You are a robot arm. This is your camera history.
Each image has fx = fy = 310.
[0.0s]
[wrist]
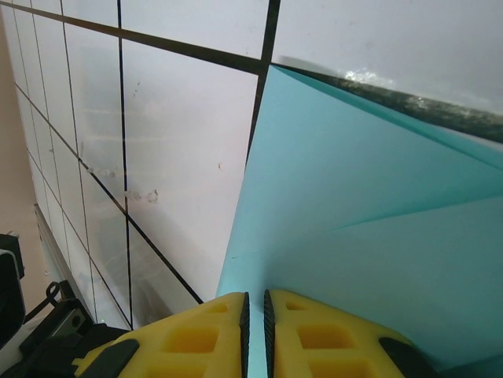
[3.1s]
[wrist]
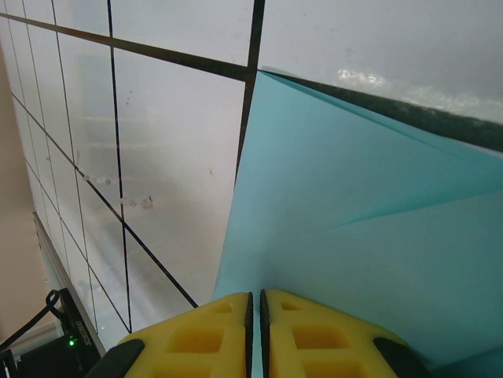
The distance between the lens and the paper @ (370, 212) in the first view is 7 centimetres.
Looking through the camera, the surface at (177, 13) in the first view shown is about 11 centimetres away.
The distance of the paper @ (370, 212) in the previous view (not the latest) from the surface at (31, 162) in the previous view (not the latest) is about 57 centimetres.
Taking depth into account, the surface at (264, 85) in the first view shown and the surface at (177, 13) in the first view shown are 5 centimetres apart.
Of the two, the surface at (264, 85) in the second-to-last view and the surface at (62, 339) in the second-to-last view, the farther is the surface at (62, 339) in the second-to-last view.
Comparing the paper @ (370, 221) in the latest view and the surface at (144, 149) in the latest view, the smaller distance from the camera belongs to the paper @ (370, 221) in the latest view.
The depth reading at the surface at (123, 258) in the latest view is 21 centimetres.
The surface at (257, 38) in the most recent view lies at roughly 8 centimetres from the camera.
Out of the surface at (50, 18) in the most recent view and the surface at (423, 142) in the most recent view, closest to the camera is the surface at (423, 142) in the most recent view.
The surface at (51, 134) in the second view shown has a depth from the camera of 30 centimetres.
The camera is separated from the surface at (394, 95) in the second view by 6 centimetres.
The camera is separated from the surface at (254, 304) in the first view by 10 centimetres.
